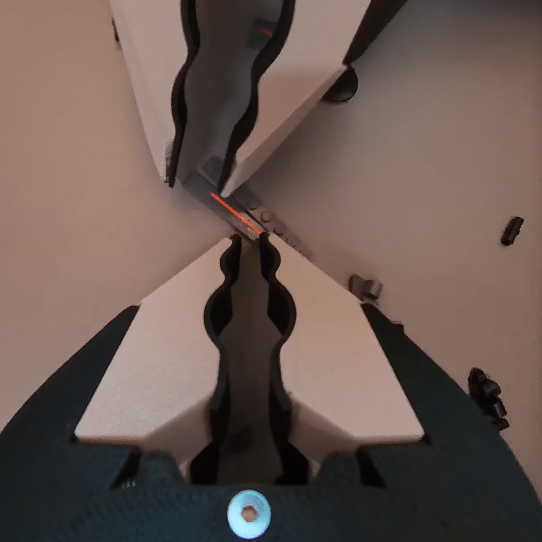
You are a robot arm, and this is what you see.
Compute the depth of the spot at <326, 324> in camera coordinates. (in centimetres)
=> about 8.9 centimetres
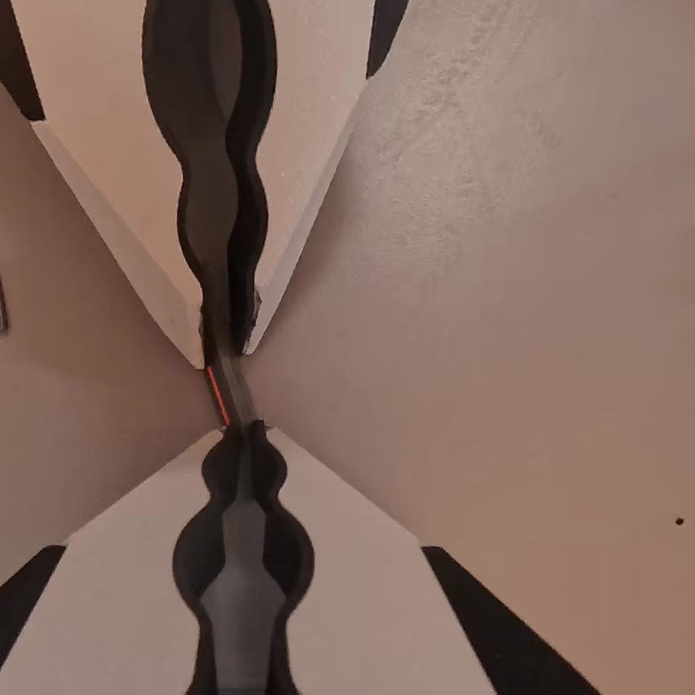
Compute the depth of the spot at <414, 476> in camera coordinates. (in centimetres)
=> about 16.0 centimetres
